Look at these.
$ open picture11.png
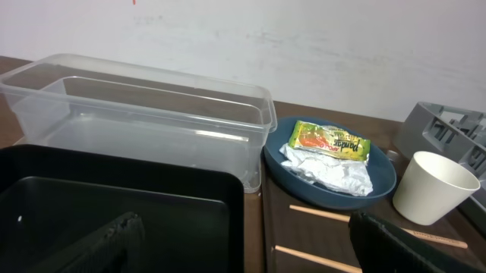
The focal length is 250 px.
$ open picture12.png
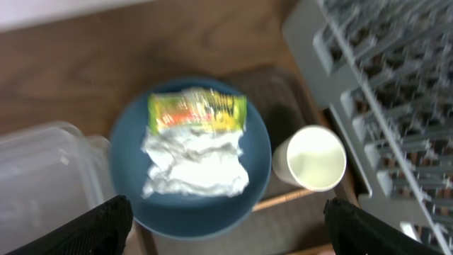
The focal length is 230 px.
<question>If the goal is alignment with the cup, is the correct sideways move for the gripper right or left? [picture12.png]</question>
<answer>Right.</answer>
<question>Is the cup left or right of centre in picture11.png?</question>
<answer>Right.</answer>
